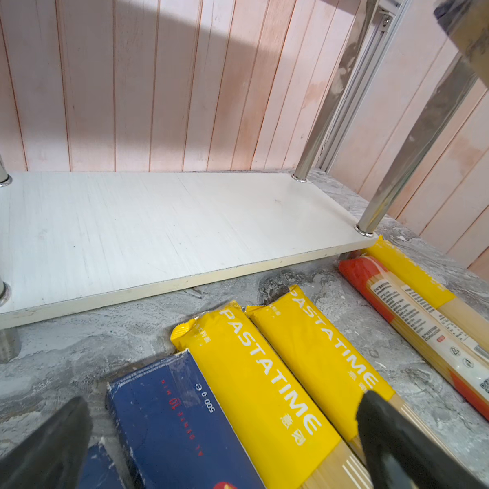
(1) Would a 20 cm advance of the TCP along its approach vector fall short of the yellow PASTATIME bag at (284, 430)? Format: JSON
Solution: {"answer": false}
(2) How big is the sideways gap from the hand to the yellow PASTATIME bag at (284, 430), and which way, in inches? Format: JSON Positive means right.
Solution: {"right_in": 1.9}
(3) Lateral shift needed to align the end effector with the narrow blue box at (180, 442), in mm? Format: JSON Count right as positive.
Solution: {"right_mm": -28}
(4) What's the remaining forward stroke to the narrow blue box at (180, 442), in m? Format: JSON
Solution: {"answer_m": 0.049}
